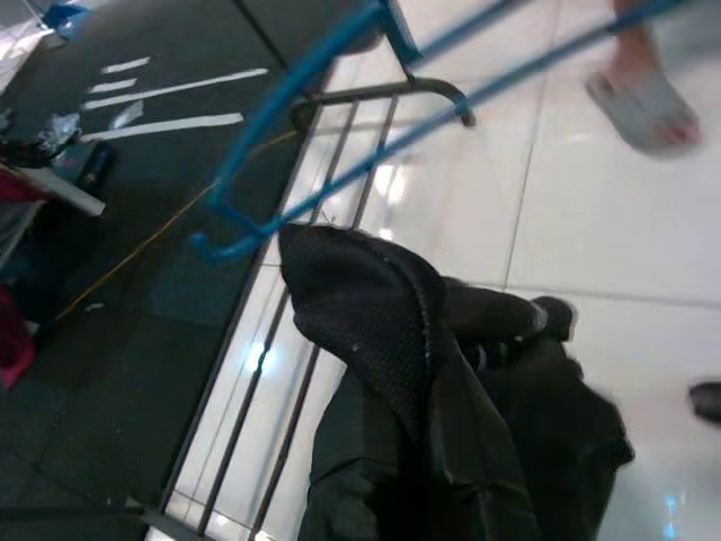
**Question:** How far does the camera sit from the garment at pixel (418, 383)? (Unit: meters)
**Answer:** 0.070 m.

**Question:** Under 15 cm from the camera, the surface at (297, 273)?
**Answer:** Yep.

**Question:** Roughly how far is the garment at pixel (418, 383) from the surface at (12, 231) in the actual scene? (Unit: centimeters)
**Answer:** 163.9 cm.

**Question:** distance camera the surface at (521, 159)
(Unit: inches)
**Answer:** 36.8 in.

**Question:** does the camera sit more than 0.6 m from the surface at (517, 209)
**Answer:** Yep.

